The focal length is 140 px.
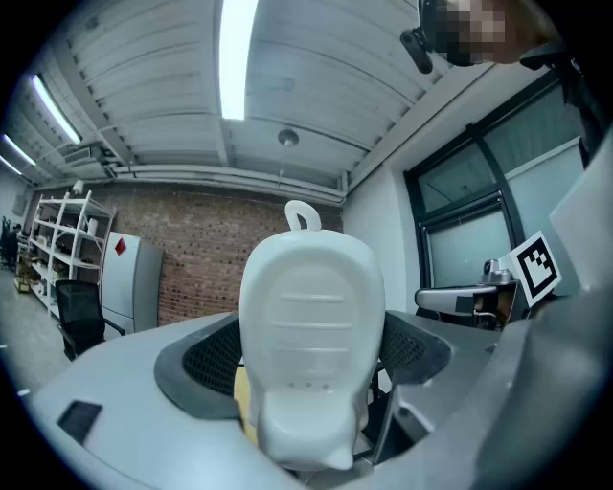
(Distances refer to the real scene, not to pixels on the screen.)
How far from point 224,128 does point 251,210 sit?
42.51 inches

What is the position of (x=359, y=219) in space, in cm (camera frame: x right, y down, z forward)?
(71.4, -33.3, 193.9)

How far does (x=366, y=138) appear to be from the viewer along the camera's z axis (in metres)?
1.423

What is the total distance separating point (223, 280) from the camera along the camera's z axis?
1.637 metres

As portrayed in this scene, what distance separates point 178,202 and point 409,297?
298.4 cm

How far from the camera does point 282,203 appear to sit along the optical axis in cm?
211.9

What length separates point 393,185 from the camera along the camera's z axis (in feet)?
4.574

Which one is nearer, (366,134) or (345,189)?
(366,134)

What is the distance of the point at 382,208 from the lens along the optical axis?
1.535 meters

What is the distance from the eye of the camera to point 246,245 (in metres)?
1.821

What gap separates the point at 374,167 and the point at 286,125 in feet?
3.872

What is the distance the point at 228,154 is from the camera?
1.522 metres

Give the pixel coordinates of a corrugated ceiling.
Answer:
(316,77)

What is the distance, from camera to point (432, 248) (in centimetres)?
121.6

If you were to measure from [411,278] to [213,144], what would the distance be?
2.738 metres

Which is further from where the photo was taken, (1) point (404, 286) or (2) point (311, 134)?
(2) point (311, 134)

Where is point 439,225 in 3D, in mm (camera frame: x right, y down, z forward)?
(1301, -181, 1147)

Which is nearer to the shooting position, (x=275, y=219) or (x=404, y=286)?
(x=404, y=286)
